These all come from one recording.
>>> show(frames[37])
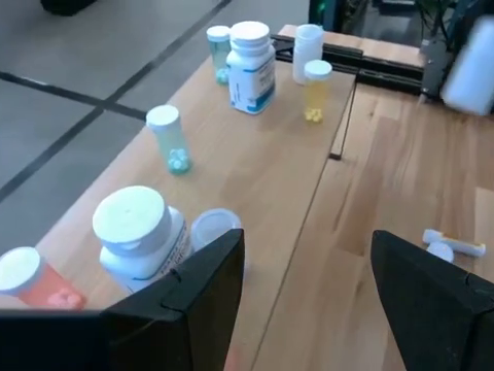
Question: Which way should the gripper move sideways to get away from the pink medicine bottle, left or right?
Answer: right

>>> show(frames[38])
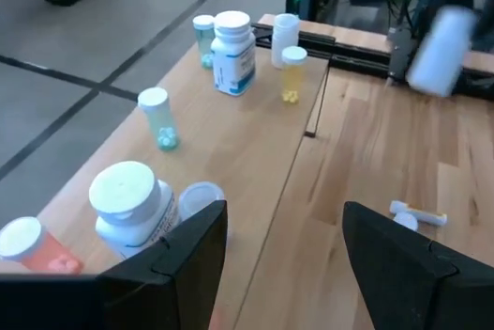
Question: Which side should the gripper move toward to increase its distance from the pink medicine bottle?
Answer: right

